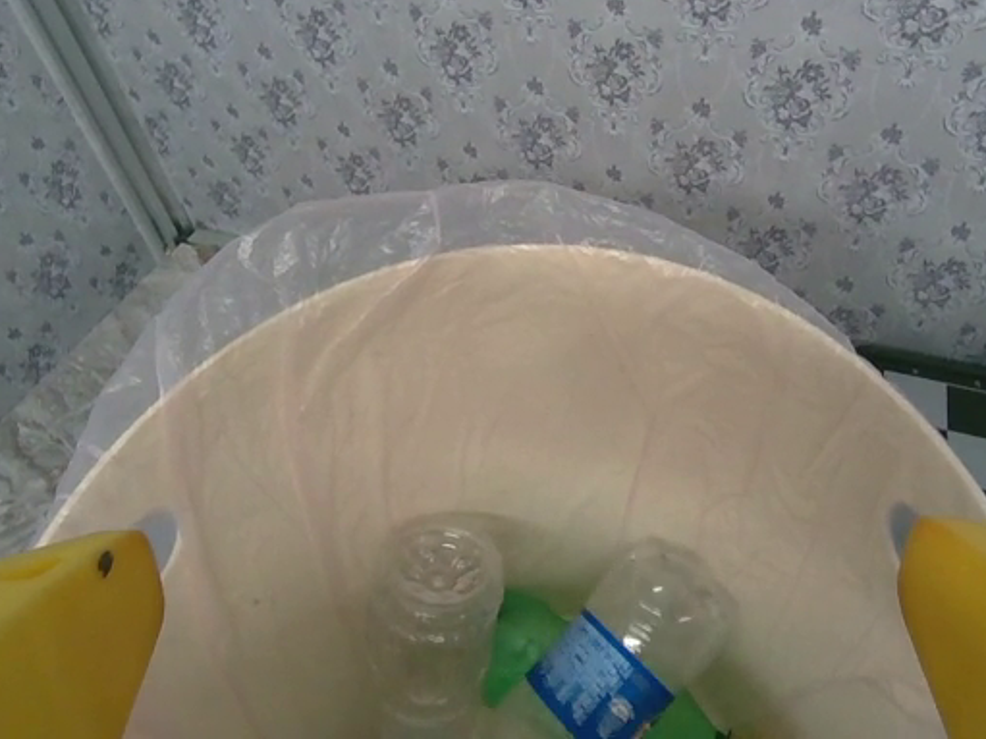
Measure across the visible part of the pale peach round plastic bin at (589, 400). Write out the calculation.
Real size ≈ 25.3 cm
Edges: (74, 492), (981, 492)
Apparent size = 981 - 74 = 907 px
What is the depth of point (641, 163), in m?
0.540
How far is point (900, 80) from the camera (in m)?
0.432
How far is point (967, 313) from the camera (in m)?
0.522
